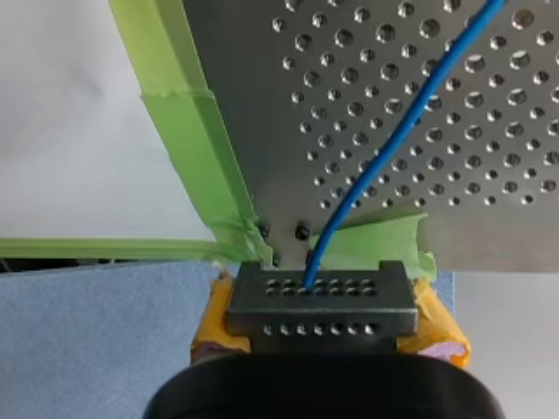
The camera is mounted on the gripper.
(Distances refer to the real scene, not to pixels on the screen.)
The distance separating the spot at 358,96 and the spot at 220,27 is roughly 0.08 meters.
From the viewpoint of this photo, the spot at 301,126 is 0.30 meters away.
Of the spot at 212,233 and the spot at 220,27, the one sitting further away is the spot at 212,233.
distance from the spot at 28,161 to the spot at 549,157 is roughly 0.34 meters
